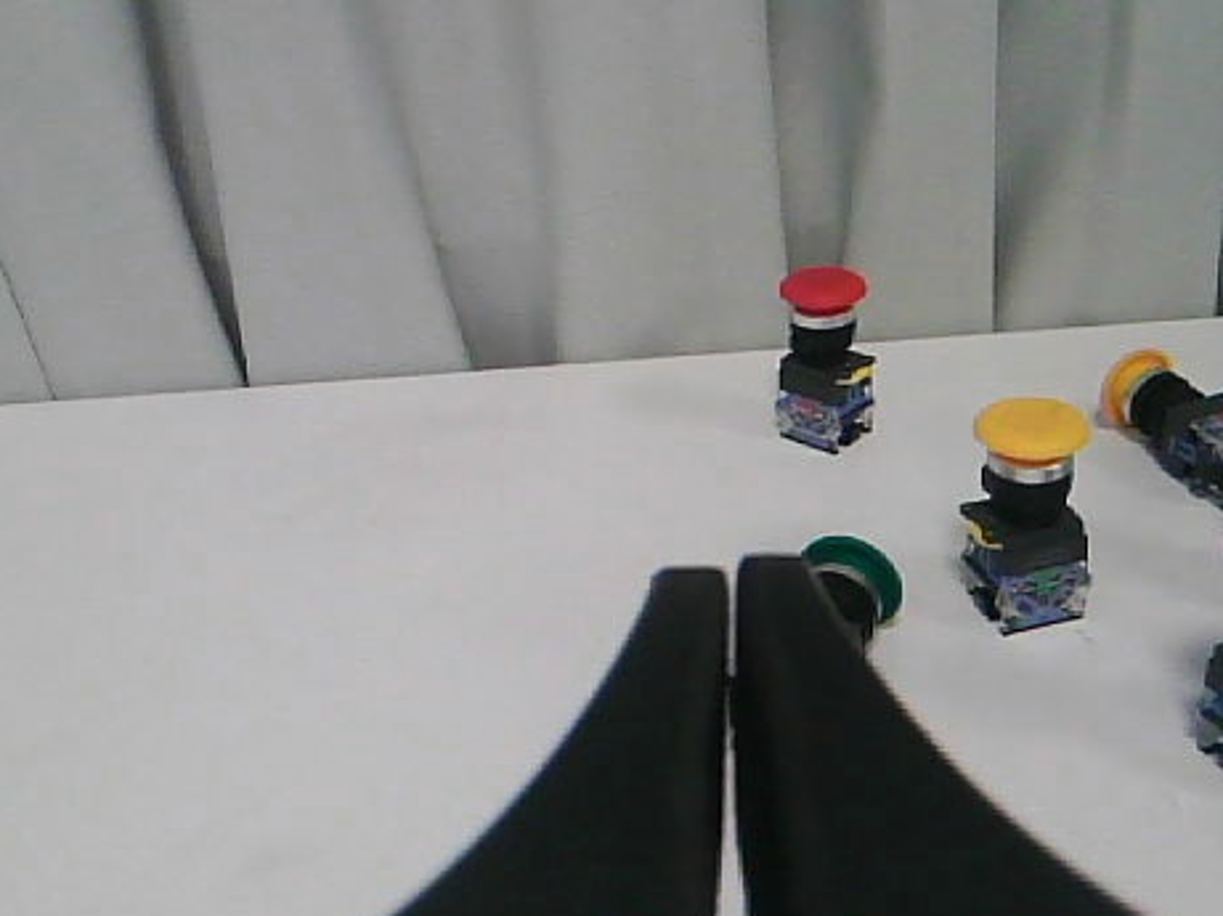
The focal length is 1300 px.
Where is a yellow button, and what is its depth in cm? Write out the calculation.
Location: (1033, 428)
Edges: (974, 431), (1089, 431)
Span in the image = 1089 - 974 = 115 px
True span ≈ 3.8 cm
Depth = focal length * true span / span in the image = 1300 * 3.8 / 115 = 43.0 cm
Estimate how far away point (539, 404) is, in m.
0.645
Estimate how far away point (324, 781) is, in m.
0.423
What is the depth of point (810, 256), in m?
0.685
